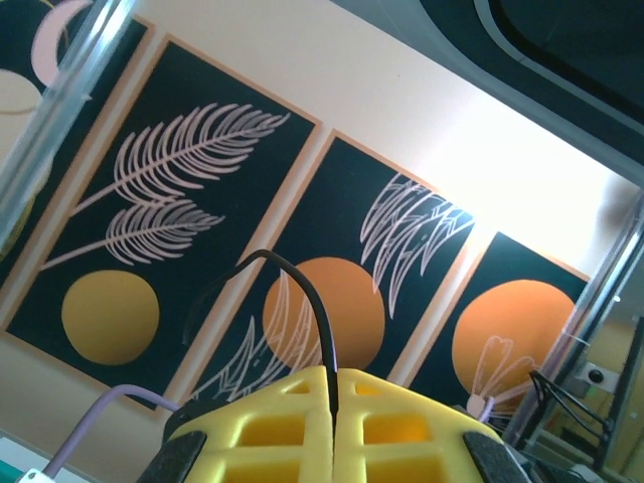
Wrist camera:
i need the depth for the point at <566, 238> Answer: Approximately 75.2 cm.
i need the depth for the point at <158, 245> Answer: Approximately 72.8 cm.
i need the depth for the point at <163, 382> Answer: Approximately 73.4 cm.
i need the depth for the point at <430, 326> Answer: Approximately 74.9 cm.
i need the depth for the point at <547, 52> Answer: Approximately 204.7 cm.
i need the depth for the point at <366, 112> Answer: Approximately 73.0 cm.
Compute the depth of the point at <211, 25> in camera coordinates. Answer: Somewhere near 71.6 cm.
Distance from the point at <566, 238> to the point at <430, 326>? Answer: It comes to 30.9 cm.
